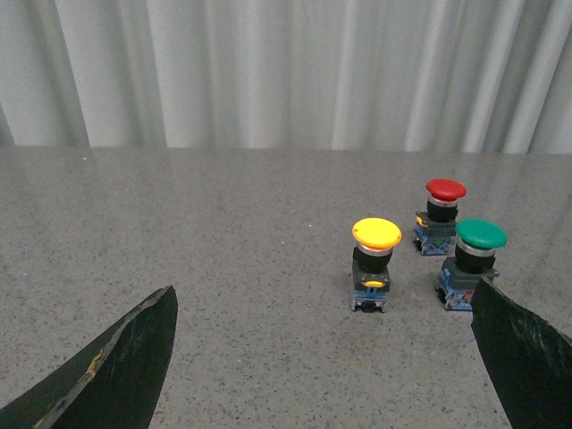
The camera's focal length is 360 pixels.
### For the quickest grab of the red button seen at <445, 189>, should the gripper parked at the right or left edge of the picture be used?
Right.

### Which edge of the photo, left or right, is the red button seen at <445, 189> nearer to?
Right.

